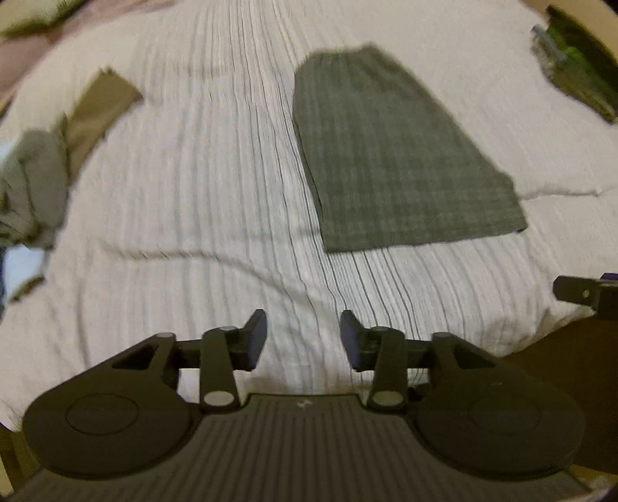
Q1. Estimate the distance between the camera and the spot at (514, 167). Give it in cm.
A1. Approx. 34.4 centimeters

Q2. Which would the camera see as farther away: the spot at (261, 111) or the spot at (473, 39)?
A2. The spot at (473, 39)

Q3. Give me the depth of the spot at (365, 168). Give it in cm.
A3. Approx. 33.1 centimeters

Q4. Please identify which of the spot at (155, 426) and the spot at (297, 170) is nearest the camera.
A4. The spot at (155, 426)

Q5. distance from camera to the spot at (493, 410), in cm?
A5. Approx. 4.9 centimeters

